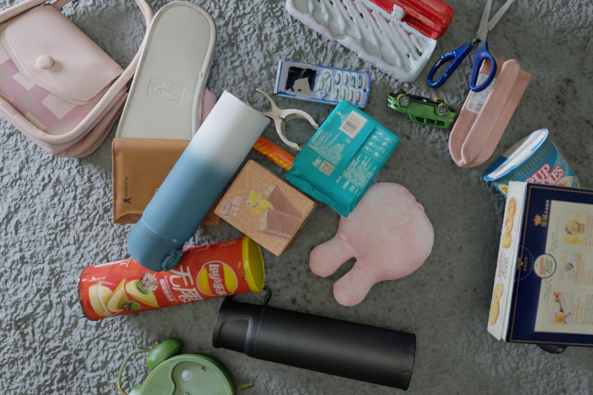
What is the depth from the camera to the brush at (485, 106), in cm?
77.5
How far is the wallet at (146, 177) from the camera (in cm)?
75.5
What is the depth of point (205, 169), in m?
0.68
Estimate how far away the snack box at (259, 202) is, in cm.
75.7
